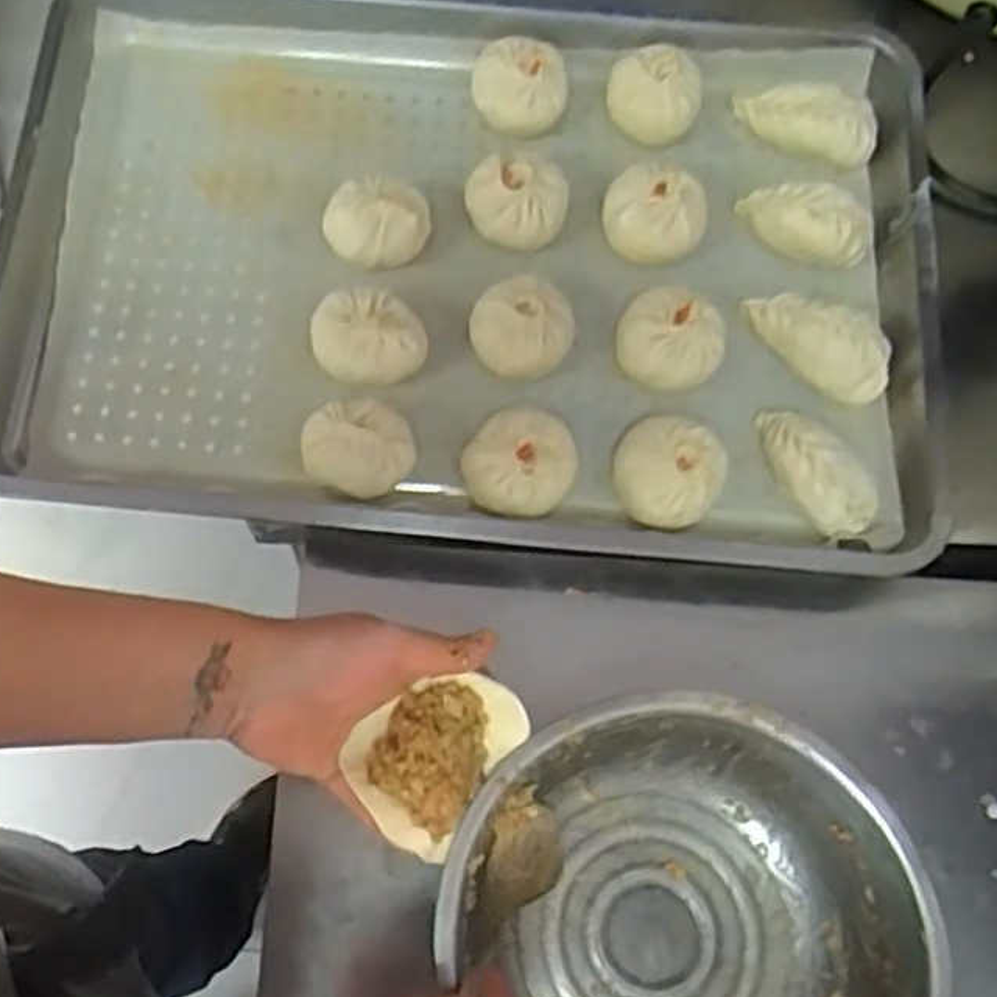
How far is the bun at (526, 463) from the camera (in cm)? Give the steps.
Edges: (459, 462), (578, 462)
True span ≈ 7.2 cm
Apparent span = 578 - 459 = 119 px
Focal length ≈ 1010 px
Depth = focal length · true span / apparent span = 1010 · 7.2 / 119 = 61.1 cm
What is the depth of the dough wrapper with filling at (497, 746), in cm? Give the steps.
Edges: (494, 680), (385, 839)
True span ≈ 9.5 cm
Apparent span = √((494 - 385)² + (839 - 680)²) = 193 px
Depth = focal length · true span / apparent span = 1010 · 9.5 / 193 = 49.7 cm
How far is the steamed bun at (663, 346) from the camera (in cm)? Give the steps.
Edges: (615, 339), (725, 339)
True span ≈ 7.0 cm
Apparent span = 725 - 615 = 110 px
Depth = focal length · true span / apparent span = 1010 · 7.0 / 110 = 64.3 cm
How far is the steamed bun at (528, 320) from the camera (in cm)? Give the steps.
Edges: (467, 329), (575, 329)
True span ≈ 6.9 cm
Apparent span = 575 - 467 = 108 px
Depth = focal length · true span / apparent span = 1010 · 6.9 / 108 = 64.5 cm
